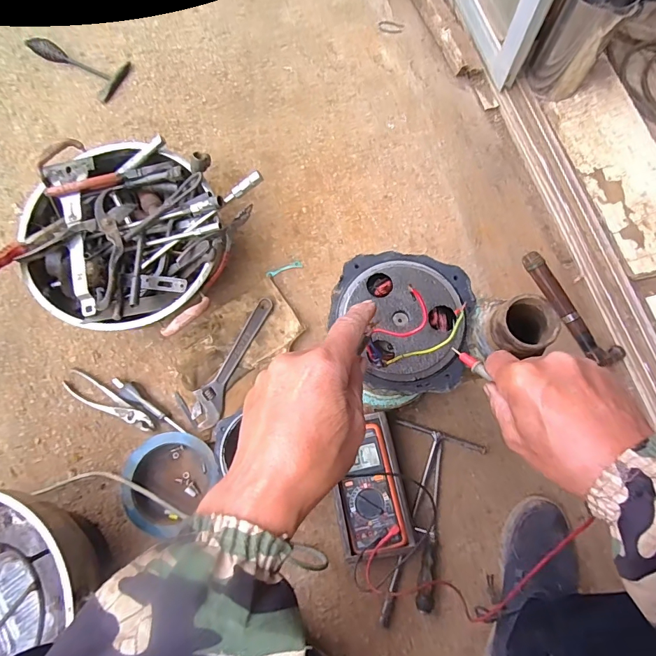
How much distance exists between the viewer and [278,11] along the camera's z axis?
0.934 meters

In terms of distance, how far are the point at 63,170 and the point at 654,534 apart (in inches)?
32.97

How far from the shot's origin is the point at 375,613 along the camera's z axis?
2.033 feet

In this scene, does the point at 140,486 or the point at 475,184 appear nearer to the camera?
the point at 140,486

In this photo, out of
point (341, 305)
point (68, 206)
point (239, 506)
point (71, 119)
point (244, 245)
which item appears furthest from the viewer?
point (71, 119)

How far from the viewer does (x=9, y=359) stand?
29.69 inches

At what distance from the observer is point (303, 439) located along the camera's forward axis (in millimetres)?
230

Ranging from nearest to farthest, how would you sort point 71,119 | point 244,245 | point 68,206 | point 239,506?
1. point 239,506
2. point 68,206
3. point 244,245
4. point 71,119

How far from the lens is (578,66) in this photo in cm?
86.7

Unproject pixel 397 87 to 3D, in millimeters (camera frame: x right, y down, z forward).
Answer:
(151, -520, 863)

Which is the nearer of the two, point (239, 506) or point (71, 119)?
point (239, 506)

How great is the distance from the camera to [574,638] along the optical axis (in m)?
0.423

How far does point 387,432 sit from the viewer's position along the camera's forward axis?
62.5 cm

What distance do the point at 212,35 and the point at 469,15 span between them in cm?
62.2

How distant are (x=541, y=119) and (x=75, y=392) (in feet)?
3.745

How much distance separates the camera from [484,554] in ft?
2.060

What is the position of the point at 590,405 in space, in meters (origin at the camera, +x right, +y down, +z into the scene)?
(0.168, 0.050, 0.255)

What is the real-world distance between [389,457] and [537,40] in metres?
0.932

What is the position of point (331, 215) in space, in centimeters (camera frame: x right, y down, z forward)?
(0.6, -22.3, 79.0)

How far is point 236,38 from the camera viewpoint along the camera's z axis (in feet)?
3.017

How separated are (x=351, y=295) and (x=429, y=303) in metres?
0.080

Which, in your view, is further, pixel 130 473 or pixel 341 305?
pixel 130 473

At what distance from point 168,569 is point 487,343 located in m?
0.313
